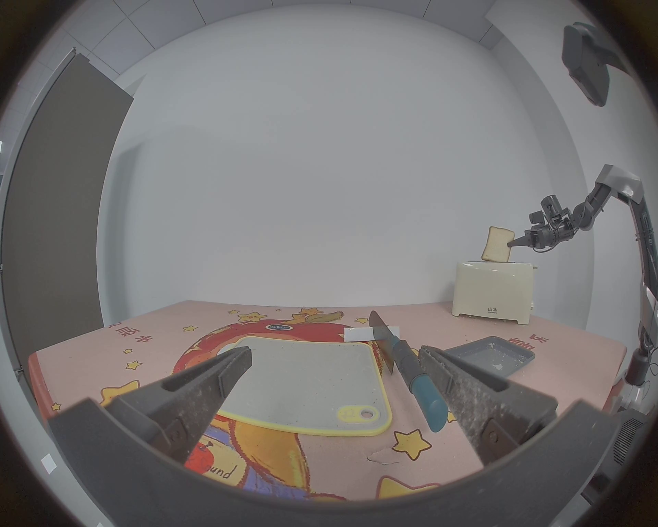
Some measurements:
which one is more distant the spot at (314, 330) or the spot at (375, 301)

The spot at (375, 301)

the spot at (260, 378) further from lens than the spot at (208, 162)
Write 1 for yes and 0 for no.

0

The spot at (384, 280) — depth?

59.5 cm

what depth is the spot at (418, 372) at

14.2 cm

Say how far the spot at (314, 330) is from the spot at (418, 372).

28.4 cm

